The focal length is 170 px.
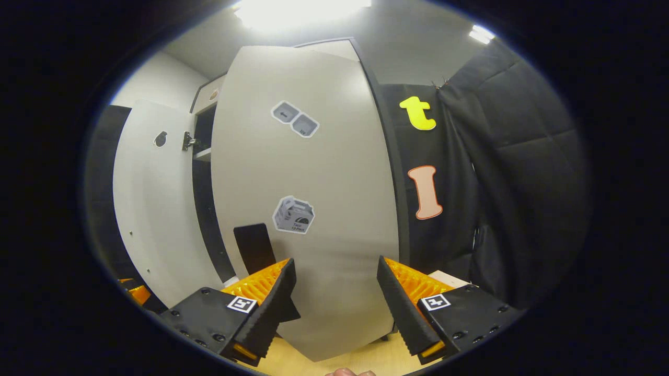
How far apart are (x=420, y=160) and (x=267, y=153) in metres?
0.784

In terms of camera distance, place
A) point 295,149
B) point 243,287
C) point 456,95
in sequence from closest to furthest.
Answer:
point 243,287
point 295,149
point 456,95

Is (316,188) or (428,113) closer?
(316,188)

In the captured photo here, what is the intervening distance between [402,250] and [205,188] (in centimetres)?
51.6

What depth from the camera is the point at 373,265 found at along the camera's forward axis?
22.6cm

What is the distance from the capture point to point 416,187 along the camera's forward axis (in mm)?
755

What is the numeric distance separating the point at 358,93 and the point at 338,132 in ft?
0.326

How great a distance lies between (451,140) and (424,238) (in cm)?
65.4

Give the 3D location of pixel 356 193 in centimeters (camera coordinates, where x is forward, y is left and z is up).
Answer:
(22.6, -2.9, -0.2)

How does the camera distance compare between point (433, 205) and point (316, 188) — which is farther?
point (433, 205)

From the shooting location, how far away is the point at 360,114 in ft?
0.760

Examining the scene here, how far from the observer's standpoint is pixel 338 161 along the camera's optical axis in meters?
0.224

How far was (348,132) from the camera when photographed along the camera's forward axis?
8.95 inches

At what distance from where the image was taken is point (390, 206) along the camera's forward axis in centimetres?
23.3

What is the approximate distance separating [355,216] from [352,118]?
164mm

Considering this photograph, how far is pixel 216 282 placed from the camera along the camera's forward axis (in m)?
0.308

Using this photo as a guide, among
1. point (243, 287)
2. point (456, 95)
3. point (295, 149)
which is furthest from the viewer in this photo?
point (456, 95)

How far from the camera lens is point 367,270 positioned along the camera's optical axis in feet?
0.736

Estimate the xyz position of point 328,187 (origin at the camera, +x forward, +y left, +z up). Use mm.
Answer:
(220, 9, 6)

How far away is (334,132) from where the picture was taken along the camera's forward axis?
8.83 inches

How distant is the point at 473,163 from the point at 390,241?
82.8 cm

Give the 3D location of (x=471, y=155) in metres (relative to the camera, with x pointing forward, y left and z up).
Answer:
(0.662, -0.743, 0.224)
